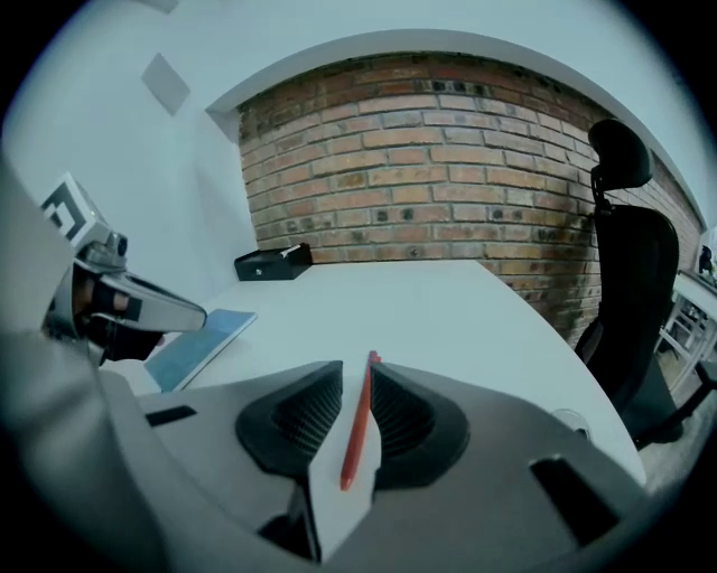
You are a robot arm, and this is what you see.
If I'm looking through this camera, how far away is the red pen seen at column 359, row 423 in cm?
12.6cm

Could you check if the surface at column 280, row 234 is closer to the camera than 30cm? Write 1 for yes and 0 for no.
0

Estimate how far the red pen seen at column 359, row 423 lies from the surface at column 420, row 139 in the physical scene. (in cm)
63.1cm

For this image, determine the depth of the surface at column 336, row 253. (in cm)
58.3cm

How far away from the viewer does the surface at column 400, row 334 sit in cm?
23.4cm

